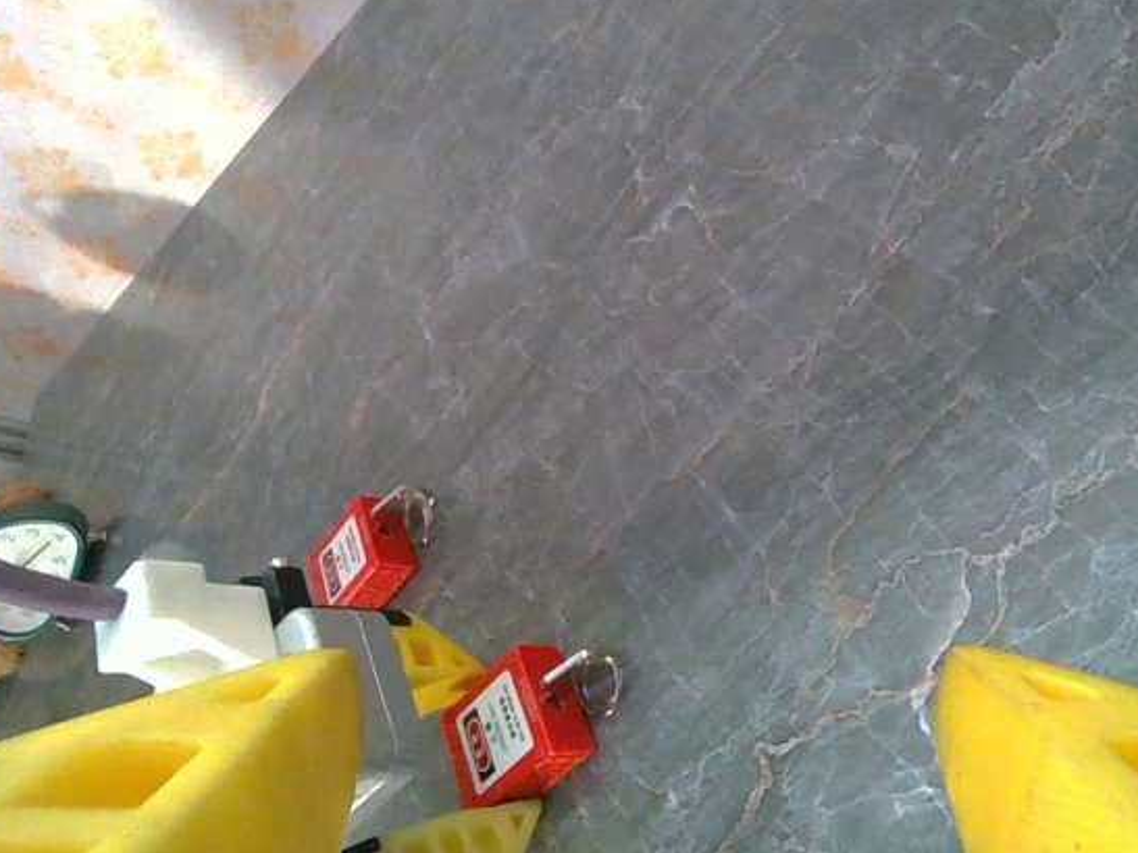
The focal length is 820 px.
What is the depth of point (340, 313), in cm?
46.0
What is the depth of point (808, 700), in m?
0.221
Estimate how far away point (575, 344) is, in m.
0.325
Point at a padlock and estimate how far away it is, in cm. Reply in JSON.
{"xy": [516, 733], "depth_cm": 25.5}
